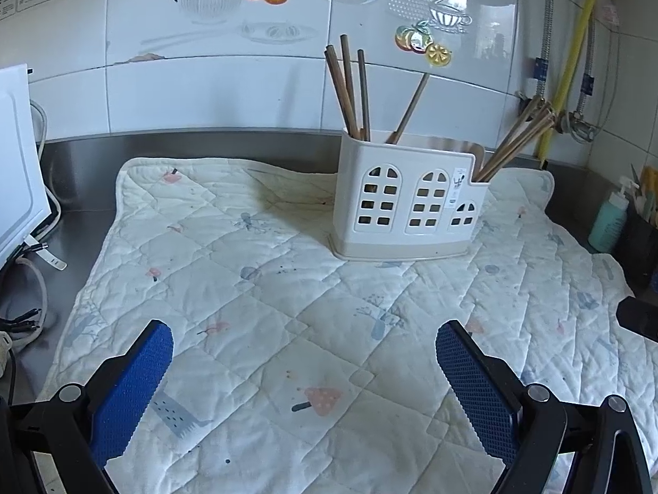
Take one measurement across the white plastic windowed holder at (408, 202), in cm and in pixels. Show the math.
Real size ≈ 15.6 cm
Opposite edges: (404, 260), (417, 135)
Size in pixels = √((417 − 404)² + (260 − 135)²) = 126 px
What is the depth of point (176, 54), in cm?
39.2
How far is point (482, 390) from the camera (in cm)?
7.0
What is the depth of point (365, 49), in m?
0.42
